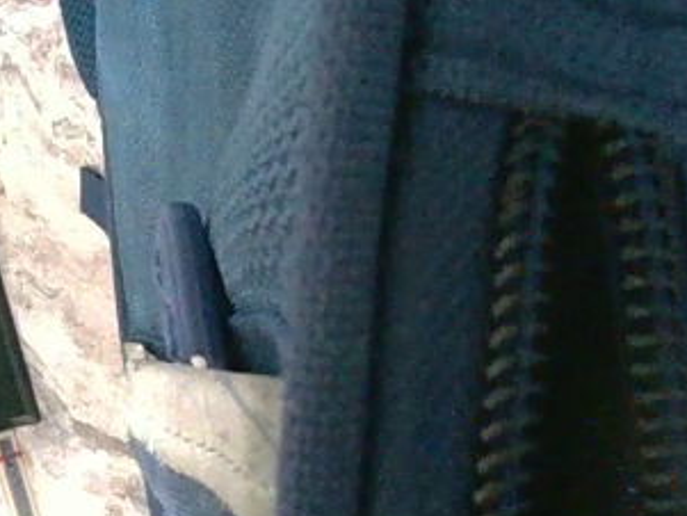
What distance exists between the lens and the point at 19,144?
0.510m

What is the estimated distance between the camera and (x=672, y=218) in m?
0.063

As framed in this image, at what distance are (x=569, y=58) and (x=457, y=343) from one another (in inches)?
0.77

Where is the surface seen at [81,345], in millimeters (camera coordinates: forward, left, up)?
(499, 149, -50)

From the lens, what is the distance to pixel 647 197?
0.062 m

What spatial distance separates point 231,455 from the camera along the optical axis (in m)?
0.067

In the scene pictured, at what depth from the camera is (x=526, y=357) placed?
5.9 cm

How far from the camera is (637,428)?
6.4 centimetres

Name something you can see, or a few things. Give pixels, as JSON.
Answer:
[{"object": "parted zip", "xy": [580, 368]}]

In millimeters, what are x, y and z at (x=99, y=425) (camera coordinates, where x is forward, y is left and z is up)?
(502, 141, -97)

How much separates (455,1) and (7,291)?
55.8cm

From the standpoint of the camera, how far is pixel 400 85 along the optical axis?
0.055 metres

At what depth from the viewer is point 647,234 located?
6.2 cm

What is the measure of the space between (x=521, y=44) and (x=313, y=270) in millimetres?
19
